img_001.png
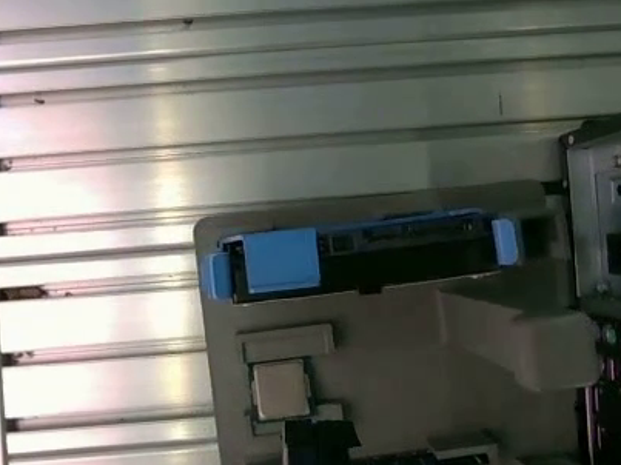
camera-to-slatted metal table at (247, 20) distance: 0.382 m.
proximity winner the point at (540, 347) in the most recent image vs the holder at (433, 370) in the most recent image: The point at (540, 347) in the most recent image.
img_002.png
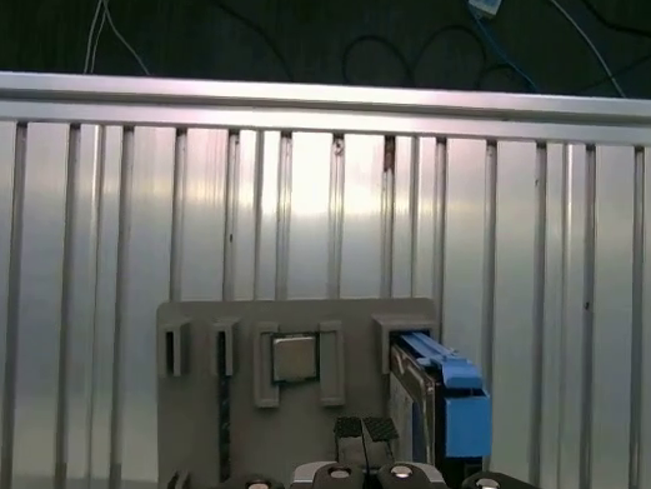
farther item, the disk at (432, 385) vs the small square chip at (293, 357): The small square chip.
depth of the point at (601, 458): 0.379 m.
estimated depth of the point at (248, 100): 0.382 m.
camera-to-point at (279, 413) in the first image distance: 0.358 m.
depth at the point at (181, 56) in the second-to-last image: 0.377 m.
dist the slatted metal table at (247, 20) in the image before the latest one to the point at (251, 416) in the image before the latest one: 0.243 m.
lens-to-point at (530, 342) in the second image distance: 0.381 m.
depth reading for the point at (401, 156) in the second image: 0.383 m.
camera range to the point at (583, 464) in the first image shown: 0.381 m.
